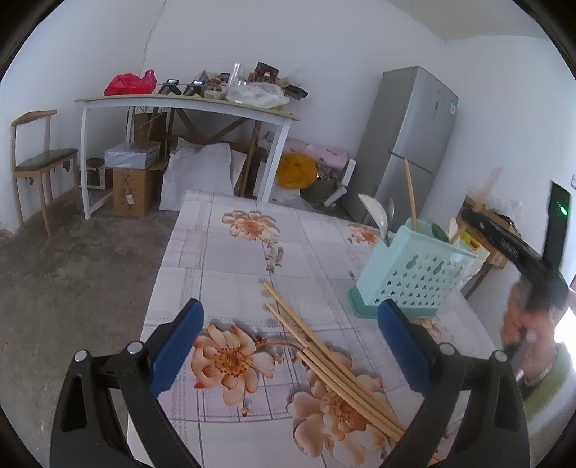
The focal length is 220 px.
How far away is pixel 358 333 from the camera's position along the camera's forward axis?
0.853ft

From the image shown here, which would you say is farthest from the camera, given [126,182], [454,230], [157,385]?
[126,182]

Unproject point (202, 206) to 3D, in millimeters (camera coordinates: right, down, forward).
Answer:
(-171, -73, 417)

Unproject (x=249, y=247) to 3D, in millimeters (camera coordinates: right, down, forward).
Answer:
(-64, 8, 359)

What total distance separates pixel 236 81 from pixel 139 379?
56.00 inches

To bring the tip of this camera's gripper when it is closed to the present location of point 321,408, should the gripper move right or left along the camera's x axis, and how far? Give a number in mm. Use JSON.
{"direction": "right", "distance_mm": 31}

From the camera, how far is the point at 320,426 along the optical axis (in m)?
0.145

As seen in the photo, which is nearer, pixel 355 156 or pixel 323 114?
pixel 323 114

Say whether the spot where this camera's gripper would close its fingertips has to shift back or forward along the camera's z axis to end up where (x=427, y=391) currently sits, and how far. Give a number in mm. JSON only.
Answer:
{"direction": "back", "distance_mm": 78}

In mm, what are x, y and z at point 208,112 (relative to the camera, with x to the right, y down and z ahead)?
(-710, -1158, 1630)

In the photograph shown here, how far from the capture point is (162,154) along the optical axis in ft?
4.056

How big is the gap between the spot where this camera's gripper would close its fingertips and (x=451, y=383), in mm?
101

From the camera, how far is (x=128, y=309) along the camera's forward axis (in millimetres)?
637

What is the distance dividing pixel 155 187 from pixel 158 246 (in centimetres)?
46.1

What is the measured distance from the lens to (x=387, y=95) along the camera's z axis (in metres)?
1.581

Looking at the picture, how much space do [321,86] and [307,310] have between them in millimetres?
2136

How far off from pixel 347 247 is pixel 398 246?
228mm

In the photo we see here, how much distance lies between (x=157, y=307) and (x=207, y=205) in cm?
26.2

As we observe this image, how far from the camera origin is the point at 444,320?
326 millimetres

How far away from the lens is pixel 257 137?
1.608 meters

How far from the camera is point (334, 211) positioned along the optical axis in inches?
81.61

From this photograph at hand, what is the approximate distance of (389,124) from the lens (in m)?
1.579

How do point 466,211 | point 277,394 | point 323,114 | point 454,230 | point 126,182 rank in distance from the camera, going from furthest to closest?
point 323,114 → point 126,182 → point 454,230 → point 466,211 → point 277,394

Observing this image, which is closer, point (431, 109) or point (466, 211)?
point (466, 211)

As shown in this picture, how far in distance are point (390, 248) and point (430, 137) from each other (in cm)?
189.1

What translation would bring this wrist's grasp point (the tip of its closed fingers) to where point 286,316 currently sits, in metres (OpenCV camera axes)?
(-0.002, 0.054, 0.127)

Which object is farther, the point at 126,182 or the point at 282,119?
the point at 126,182
